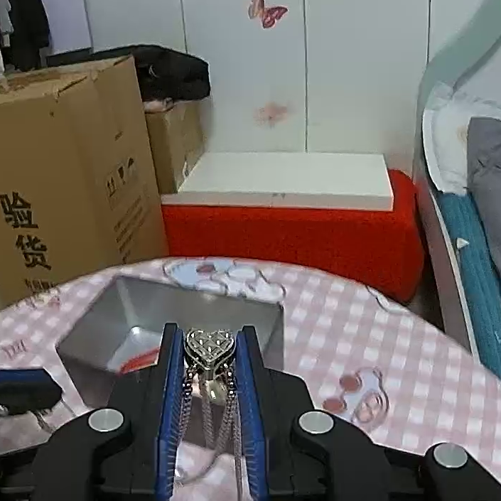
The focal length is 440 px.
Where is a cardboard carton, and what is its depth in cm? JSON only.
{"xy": [47, 158], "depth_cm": 86.8}
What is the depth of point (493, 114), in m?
1.118
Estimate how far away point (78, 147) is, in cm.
84.4
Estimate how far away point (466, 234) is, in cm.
89.2
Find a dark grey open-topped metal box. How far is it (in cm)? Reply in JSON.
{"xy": [114, 338], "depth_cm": 36.3}
